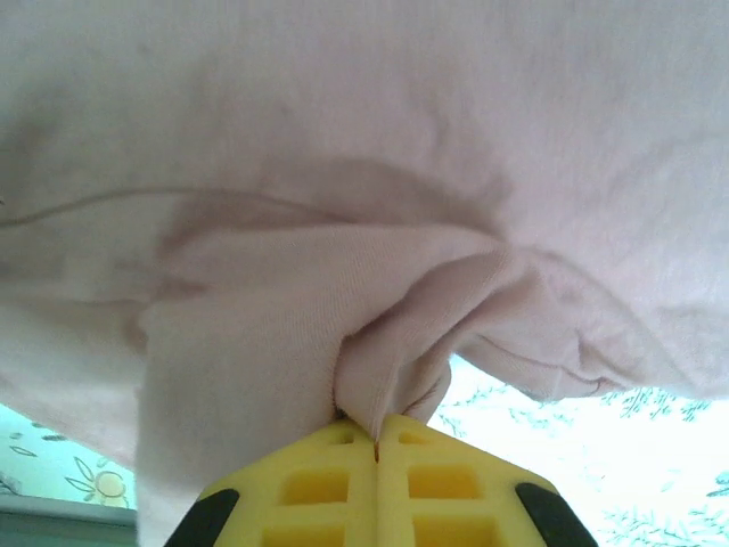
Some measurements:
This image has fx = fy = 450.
The distance from the camera to the surface at (66, 376) is 13.8 centimetres.
Looking through the camera, the surface at (617, 324) is about 13.8 centimetres away.
The distance from the camera to the surface at (505, 293) is 12.7 centimetres.
